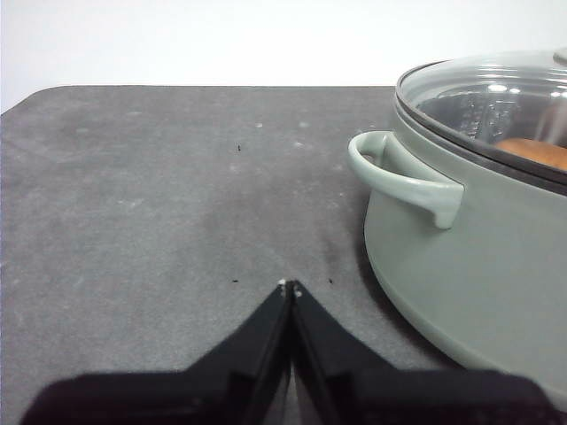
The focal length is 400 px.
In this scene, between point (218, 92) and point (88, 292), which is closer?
point (88, 292)

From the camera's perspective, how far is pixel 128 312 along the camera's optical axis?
274 millimetres

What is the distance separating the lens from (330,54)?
731 mm

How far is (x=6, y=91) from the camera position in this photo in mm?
708

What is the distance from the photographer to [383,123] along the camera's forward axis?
588 mm

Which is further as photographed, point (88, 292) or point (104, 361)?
point (88, 292)

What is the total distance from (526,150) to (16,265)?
410 mm

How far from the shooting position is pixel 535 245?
0.17 m

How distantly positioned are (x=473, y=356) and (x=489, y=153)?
0.355ft

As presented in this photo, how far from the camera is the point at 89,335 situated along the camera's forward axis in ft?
0.85

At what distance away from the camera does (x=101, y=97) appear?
0.66 metres

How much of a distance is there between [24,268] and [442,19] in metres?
0.73

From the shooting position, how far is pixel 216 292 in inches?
11.51

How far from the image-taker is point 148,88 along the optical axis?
27.83 inches

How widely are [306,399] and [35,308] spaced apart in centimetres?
25.3

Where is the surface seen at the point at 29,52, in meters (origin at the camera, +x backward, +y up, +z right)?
(-0.681, 0.272, -0.440)

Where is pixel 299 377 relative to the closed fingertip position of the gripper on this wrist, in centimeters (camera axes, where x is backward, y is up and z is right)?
(2.7, -1.6, 0.3)

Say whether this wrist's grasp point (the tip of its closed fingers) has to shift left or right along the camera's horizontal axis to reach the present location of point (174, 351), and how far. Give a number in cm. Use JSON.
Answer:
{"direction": "left", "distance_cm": 7.1}

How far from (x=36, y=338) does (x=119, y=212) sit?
145 millimetres

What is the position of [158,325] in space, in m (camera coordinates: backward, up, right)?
(-0.266, -0.074, -0.087)

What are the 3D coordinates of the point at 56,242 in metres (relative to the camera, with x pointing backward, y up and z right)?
(-0.336, -0.024, -0.194)

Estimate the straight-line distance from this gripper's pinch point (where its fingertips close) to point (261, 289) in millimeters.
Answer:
168

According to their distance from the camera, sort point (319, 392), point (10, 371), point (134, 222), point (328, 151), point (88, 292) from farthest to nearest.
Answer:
point (328, 151) → point (134, 222) → point (88, 292) → point (10, 371) → point (319, 392)

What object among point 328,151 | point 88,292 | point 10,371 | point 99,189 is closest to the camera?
point 10,371

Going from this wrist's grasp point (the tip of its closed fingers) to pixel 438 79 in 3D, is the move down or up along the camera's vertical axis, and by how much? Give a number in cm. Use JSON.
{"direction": "up", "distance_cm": 12.7}

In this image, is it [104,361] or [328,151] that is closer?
[104,361]

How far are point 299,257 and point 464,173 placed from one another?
17.1cm
